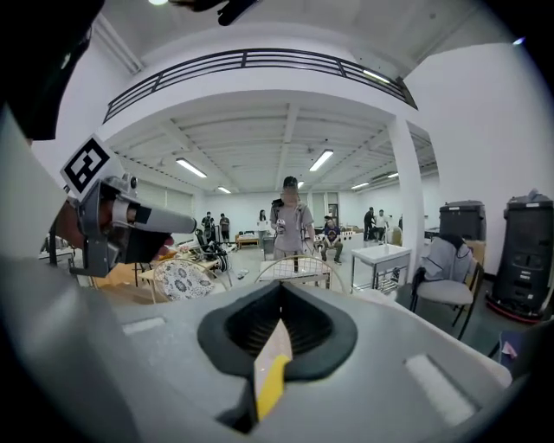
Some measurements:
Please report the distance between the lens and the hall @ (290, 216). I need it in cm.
roughly 167.4 centimeters
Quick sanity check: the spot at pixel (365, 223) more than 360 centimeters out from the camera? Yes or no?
yes
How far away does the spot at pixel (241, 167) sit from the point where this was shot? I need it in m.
roughly 3.714 meters
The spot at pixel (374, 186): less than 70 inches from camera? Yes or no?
no
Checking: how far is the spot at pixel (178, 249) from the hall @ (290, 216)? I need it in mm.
roughly 1841 millimeters
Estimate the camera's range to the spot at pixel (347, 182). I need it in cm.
roughly 518.6 centimeters
